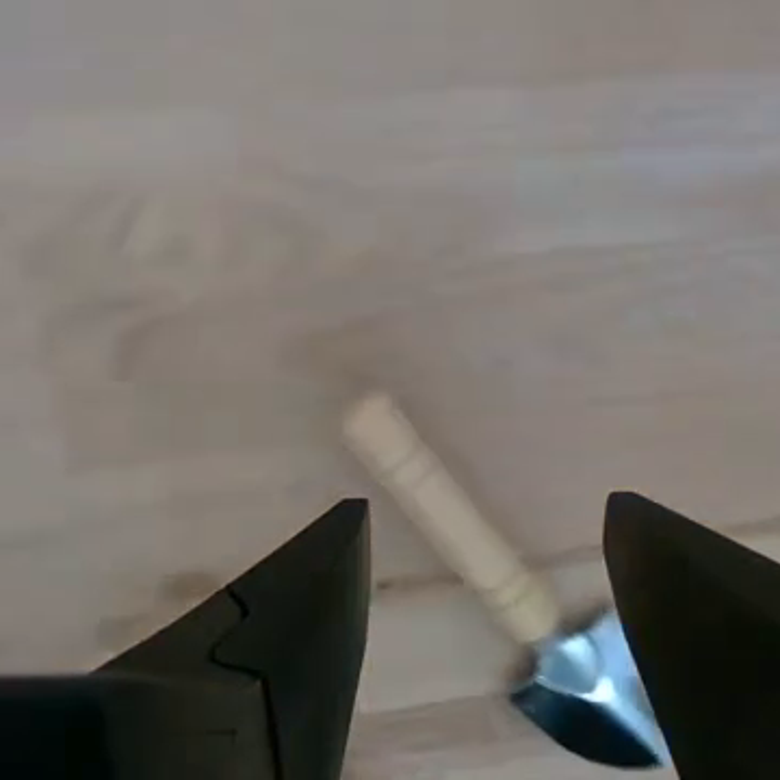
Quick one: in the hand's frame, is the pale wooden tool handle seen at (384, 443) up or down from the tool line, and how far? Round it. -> Down: 0.03 metres.
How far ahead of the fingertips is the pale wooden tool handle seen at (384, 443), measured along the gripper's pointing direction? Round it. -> 0.10 metres.
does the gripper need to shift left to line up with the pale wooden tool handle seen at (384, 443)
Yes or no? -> Yes.
